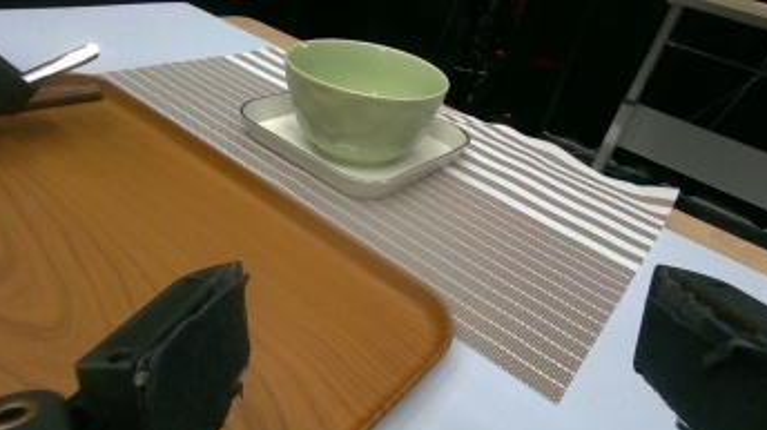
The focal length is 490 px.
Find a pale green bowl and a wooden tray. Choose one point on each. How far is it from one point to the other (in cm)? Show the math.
Pale green bowl: at (395, 85), depth ≈ 40.2 cm
Wooden tray: at (83, 203), depth ≈ 27.5 cm
Offset across the image ≈ 21.2 cm
Depth offset = 40.2 − 27.5 = 12.7 cm
Straight-line distance = √(offset across the image² + depth offset²) = √(21.2² + 12.7²) = 24.7 cm
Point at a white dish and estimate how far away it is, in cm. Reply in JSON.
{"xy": [366, 183], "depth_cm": 33.3}
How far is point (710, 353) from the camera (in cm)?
7.6
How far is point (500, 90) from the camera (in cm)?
197.6
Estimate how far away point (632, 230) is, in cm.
37.8
